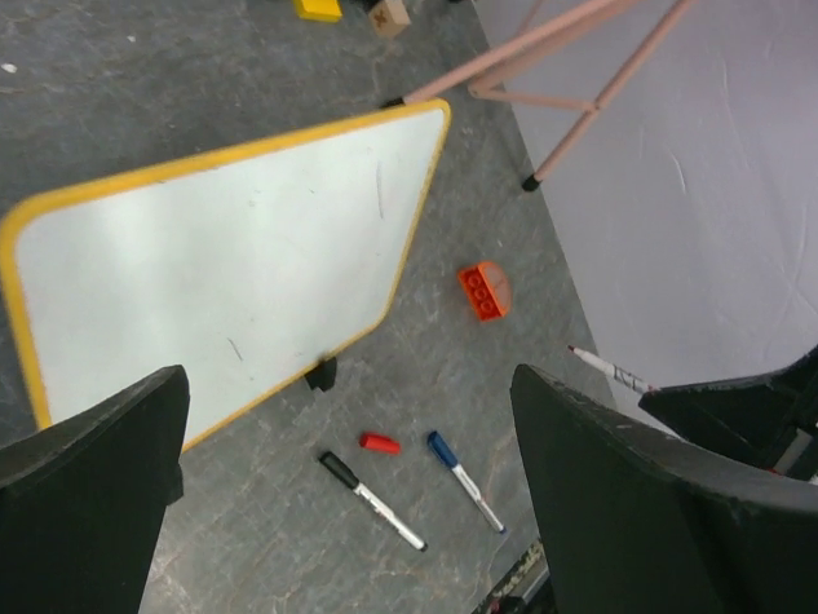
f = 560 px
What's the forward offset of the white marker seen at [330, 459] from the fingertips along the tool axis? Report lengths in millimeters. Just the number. 116
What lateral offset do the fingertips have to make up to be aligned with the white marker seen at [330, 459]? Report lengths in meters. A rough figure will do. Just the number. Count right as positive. -0.02
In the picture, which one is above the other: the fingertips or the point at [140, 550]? the fingertips
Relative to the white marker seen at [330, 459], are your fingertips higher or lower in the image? higher
